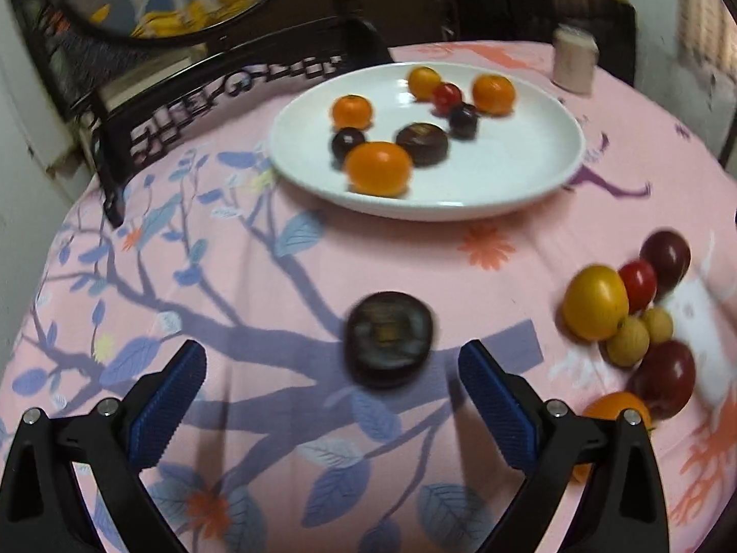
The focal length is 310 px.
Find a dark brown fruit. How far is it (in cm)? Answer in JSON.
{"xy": [389, 337], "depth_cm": 11.9}
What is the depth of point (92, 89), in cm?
23.4
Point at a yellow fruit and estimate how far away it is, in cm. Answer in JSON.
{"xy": [594, 302], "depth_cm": 9.9}
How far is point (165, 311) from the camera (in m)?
0.181
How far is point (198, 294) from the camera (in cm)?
18.4
